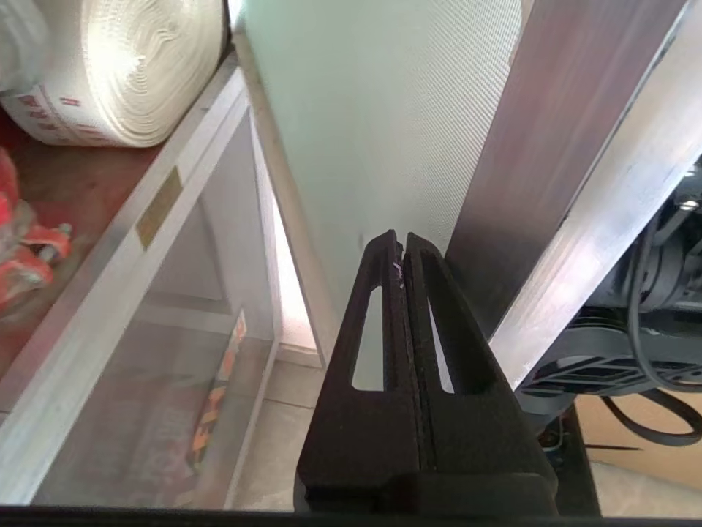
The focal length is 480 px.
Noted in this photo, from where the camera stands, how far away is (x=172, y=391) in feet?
2.007

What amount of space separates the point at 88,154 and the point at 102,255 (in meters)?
0.131

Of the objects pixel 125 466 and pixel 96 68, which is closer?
pixel 96 68

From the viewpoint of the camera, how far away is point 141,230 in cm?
44.6

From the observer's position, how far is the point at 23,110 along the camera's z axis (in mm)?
410

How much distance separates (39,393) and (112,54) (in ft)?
0.910

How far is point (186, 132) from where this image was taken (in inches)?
20.38

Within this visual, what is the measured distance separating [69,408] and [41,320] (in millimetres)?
76

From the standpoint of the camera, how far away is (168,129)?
50.9cm

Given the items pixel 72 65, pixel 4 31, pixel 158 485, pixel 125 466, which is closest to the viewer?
pixel 4 31

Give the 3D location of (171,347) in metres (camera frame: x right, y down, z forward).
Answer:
(-0.216, 0.101, 0.576)

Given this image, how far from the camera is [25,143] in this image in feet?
1.515

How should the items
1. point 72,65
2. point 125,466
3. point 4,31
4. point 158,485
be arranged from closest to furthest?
point 4,31 < point 72,65 < point 125,466 < point 158,485

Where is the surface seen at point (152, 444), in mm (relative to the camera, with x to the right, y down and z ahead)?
(-242, 221, 579)

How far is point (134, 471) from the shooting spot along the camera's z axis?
1.772 ft

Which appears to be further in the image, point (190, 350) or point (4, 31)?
point (190, 350)

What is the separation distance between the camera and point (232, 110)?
1.982 feet

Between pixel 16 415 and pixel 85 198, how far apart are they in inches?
7.70

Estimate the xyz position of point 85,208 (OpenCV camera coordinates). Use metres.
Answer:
(-0.237, -0.049, 0.428)

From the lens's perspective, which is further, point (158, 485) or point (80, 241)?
point (158, 485)

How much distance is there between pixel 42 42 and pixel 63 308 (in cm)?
19.2

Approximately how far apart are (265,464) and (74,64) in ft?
3.603

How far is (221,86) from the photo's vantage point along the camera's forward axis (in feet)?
1.876
